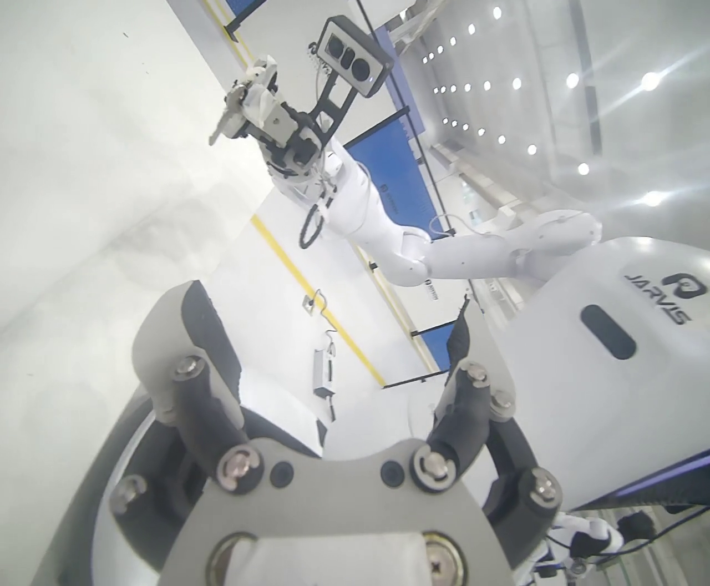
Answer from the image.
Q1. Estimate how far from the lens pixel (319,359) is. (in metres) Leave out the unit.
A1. 1.66

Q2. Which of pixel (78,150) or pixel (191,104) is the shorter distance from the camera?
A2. pixel (78,150)

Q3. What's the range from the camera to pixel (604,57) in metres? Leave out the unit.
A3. 3.21

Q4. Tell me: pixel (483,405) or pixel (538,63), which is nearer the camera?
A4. pixel (483,405)

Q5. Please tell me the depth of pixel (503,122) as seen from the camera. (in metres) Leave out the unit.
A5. 5.29

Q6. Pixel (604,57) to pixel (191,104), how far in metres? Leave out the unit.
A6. 5.63

